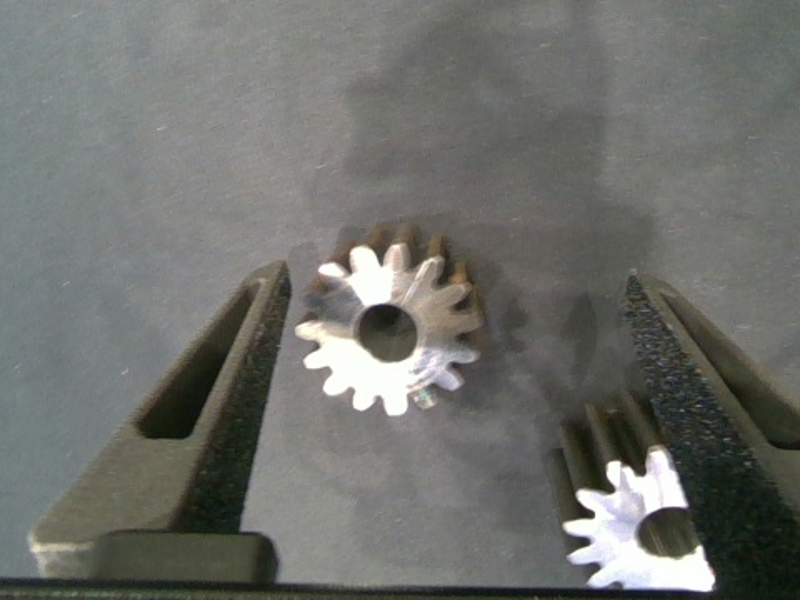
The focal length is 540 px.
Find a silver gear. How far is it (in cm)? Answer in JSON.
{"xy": [399, 284], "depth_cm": 11.2}
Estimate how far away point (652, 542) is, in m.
0.130
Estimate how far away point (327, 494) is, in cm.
17.3
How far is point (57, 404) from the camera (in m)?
0.171
